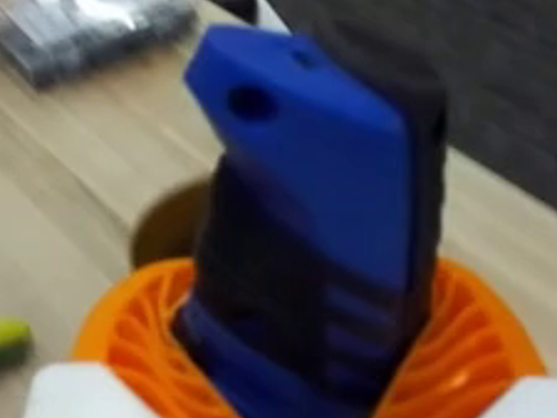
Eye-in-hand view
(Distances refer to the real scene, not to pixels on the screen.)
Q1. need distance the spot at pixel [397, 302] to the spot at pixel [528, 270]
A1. 62.8 centimetres

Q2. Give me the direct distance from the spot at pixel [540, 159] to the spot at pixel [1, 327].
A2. 177.3 centimetres

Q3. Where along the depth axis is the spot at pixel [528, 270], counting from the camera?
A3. 76.5 centimetres

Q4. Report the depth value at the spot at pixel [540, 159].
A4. 220.2 centimetres

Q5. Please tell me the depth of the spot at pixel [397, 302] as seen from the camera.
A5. 16.7 centimetres

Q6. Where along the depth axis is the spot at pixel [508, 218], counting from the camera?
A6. 82.4 centimetres

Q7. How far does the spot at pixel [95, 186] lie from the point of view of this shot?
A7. 83.6 centimetres

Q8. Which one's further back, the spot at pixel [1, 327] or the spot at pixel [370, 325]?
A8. The spot at pixel [1, 327]

